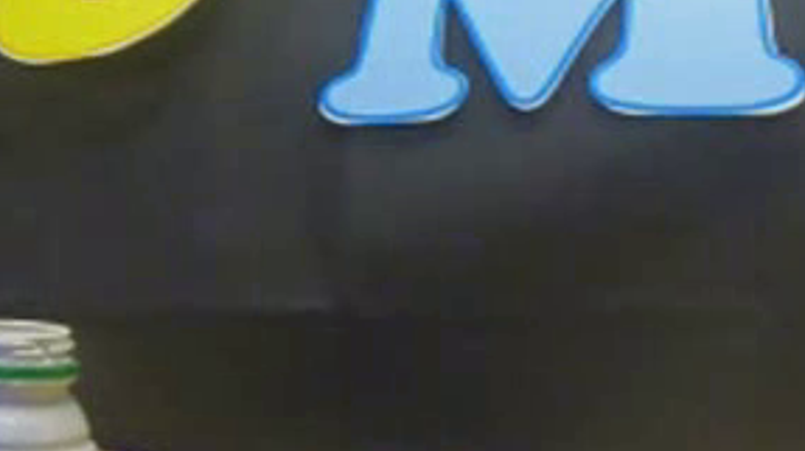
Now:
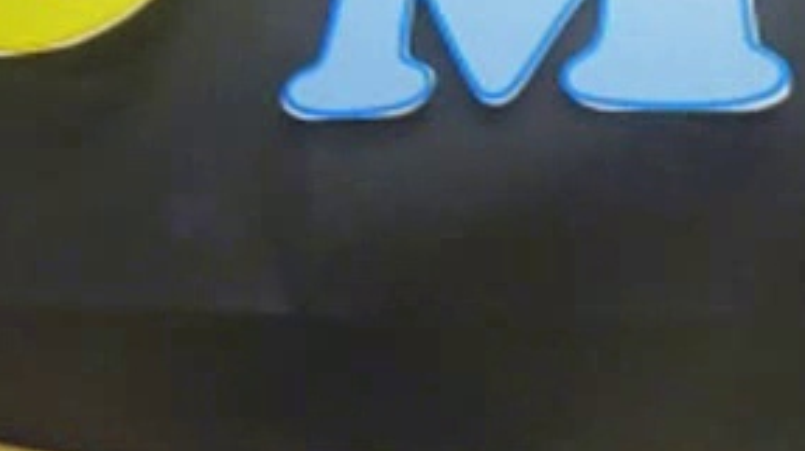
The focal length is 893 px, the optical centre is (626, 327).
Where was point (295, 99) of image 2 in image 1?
[333, 105]
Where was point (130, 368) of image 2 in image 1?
[170, 365]
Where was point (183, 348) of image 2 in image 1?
[223, 345]
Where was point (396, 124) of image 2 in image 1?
[431, 128]
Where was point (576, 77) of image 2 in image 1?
[603, 82]
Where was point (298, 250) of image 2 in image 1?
[336, 250]
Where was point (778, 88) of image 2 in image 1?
[795, 92]
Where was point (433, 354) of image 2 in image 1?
[468, 348]
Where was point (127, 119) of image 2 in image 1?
[165, 124]
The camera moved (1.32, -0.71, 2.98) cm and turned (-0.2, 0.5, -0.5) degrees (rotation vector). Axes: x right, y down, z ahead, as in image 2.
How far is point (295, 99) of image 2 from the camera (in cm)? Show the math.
In image 1: (333, 105)
Lens distortion: too large to triangulate
Depth: about 60.3 cm
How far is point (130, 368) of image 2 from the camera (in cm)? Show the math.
In image 1: (170, 365)
Lens distortion: too large to triangulate
Depth: about 63.3 cm
